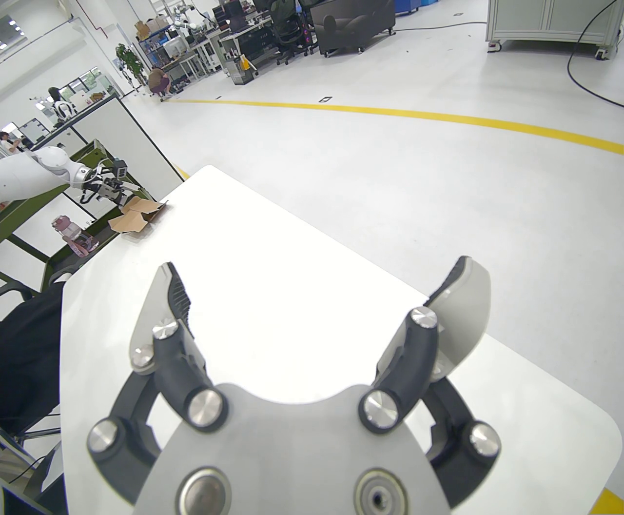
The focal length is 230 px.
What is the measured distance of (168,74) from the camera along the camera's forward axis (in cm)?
347.7

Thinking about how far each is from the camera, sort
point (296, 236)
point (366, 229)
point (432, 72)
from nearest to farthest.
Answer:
point (296, 236) → point (366, 229) → point (432, 72)

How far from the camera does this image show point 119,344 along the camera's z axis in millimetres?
440

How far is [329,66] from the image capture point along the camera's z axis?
2872 millimetres

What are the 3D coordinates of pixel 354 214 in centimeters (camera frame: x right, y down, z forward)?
(25.7, -15.7, 127.6)

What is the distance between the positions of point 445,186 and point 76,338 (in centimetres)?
152.8

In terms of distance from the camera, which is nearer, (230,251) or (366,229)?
(230,251)

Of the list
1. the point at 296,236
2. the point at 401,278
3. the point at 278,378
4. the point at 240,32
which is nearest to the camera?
the point at 278,378

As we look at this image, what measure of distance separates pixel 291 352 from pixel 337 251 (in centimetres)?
17.5

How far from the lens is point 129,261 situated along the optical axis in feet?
1.946

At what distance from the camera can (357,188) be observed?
1395 mm

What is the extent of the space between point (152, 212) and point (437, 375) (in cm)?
78.7

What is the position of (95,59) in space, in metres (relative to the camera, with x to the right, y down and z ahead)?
(-3.945, -3.422, 3.910)

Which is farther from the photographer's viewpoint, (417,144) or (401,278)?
(417,144)

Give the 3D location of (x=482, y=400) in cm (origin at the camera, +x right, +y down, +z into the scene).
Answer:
(18.0, 16.1, 21.9)

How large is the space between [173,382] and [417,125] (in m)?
1.938

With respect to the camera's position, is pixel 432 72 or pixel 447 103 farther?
pixel 432 72

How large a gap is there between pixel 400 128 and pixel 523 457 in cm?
183.1

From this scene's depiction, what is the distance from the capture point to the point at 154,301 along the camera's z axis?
8.6 centimetres

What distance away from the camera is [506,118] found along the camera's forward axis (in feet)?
4.451

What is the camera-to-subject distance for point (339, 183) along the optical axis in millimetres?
1472

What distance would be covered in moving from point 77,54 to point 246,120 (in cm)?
424.8

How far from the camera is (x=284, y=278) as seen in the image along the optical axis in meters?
0.404
